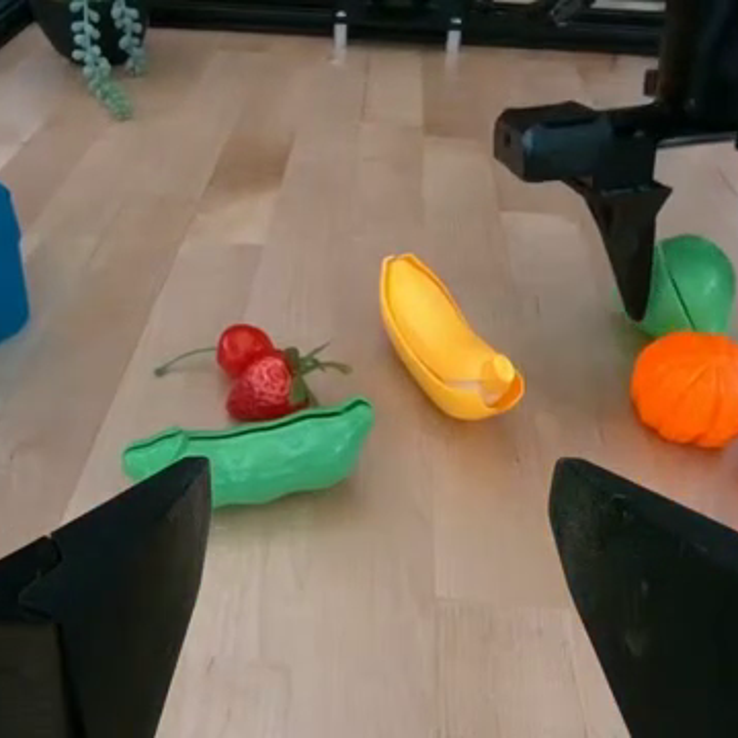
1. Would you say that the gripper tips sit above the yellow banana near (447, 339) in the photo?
No
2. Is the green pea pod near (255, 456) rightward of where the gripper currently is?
No
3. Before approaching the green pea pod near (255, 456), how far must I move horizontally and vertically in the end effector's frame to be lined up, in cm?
left 3.4 and down 5.2
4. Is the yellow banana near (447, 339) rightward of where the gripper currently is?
Yes
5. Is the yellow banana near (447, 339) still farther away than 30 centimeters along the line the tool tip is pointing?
No
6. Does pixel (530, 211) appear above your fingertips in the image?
Yes
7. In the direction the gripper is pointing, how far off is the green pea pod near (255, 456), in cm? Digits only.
11.6
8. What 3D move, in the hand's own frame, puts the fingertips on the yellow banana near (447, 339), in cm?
right 4.2, down 2.4 and forward 16.8
